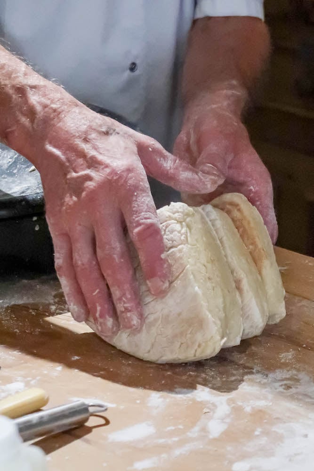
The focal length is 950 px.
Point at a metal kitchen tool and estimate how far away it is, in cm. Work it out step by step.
Pixel: (57, 419)
Edge pixels: (19, 430), (105, 405)
Size in the image = sqrt((105 - 19)**2 + (430 - 405)**2) = 90 px
Actual size ~ 6.5 cm
Distance = focal length * actual size / size in the image = 950 * 6.5 / 90 = 68.6 cm
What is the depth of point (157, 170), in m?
0.83
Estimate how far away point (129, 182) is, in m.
0.77
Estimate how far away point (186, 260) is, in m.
0.79
